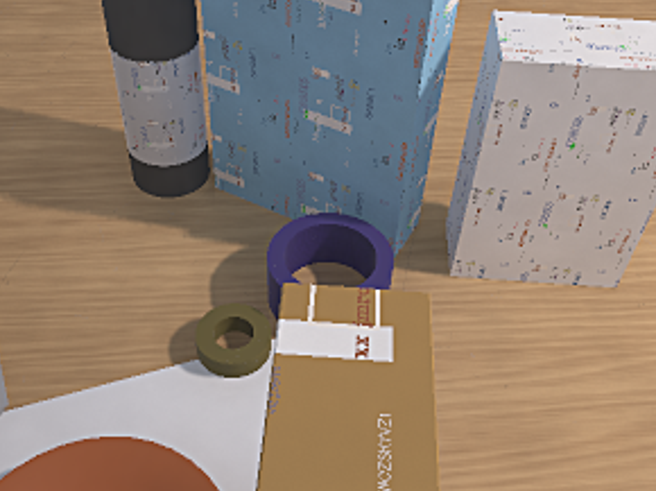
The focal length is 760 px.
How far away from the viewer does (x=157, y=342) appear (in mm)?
614

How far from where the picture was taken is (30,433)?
0.55 metres

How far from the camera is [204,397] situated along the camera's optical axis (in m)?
0.58

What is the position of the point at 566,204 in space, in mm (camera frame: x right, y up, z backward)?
(191, 33, -611)

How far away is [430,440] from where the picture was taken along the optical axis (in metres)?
0.24

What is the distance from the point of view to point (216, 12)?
605mm

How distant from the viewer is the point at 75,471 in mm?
515

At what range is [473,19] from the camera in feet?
3.28

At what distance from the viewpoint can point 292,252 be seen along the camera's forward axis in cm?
65.1

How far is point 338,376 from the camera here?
10.25 inches

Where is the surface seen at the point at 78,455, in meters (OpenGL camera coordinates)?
(-0.170, -0.143, -0.518)

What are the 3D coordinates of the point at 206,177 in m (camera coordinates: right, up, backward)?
(-0.120, 0.067, -0.752)
